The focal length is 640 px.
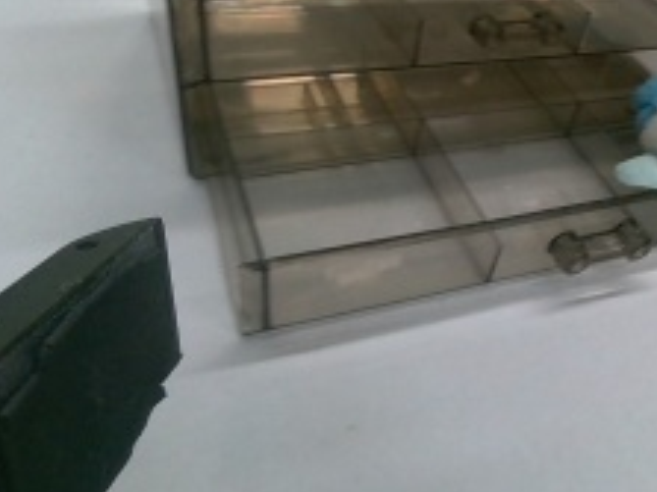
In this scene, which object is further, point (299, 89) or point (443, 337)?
point (299, 89)

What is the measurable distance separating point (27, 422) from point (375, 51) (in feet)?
0.60

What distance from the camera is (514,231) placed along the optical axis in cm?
19.0

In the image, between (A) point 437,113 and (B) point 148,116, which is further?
(B) point 148,116

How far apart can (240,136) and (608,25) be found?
0.488 feet

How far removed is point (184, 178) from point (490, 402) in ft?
0.46

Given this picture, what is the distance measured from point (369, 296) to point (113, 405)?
0.400 ft

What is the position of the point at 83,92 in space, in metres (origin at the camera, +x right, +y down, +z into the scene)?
(-0.101, -0.065, 0.282)

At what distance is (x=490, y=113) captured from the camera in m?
0.26

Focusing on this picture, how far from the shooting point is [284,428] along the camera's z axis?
171mm

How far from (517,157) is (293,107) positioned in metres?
0.09

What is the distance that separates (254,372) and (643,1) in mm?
201

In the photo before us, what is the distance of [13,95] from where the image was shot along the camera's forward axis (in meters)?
0.28

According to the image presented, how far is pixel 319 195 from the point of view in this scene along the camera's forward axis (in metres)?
0.23

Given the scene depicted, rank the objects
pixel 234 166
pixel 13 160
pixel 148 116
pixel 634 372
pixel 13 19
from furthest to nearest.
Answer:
1. pixel 13 19
2. pixel 148 116
3. pixel 13 160
4. pixel 234 166
5. pixel 634 372

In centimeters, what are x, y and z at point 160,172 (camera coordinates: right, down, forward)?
(-6.1, -2.8, 24.8)

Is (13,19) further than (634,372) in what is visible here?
Yes

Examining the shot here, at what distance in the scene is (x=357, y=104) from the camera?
9.38 inches

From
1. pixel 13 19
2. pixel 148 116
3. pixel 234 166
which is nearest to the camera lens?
pixel 234 166

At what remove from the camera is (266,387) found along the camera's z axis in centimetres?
17.9

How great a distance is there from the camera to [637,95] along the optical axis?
243mm

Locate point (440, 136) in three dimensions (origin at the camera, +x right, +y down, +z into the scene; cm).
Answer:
(4.5, -4.4, 25.1)

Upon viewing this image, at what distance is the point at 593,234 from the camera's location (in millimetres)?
201
